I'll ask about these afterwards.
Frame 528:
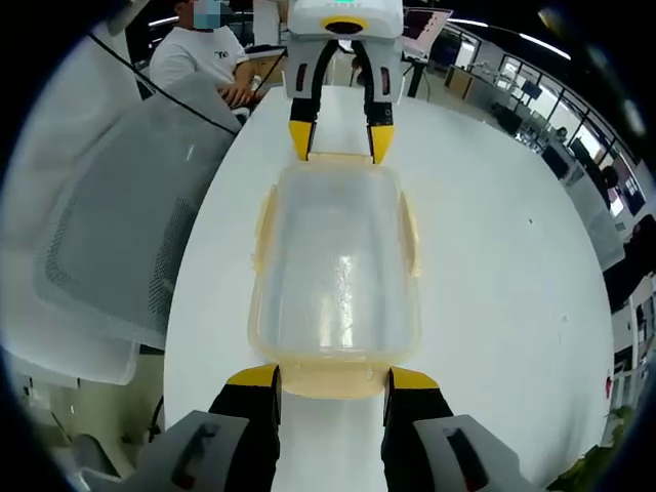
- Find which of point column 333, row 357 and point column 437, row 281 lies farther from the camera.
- point column 437, row 281
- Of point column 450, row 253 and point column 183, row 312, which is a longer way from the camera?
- point column 450, row 253
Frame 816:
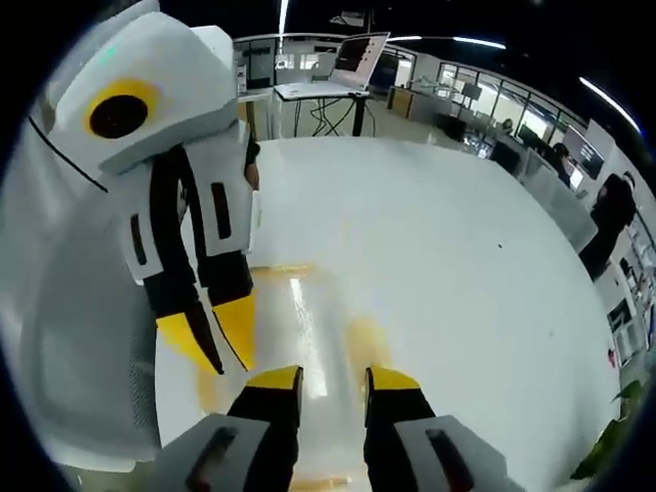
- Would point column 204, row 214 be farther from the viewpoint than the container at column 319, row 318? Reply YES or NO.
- NO
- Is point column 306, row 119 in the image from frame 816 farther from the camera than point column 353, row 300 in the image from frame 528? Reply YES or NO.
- YES
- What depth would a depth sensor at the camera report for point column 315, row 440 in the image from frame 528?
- 14.5 cm
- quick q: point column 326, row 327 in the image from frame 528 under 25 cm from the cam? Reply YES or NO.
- YES
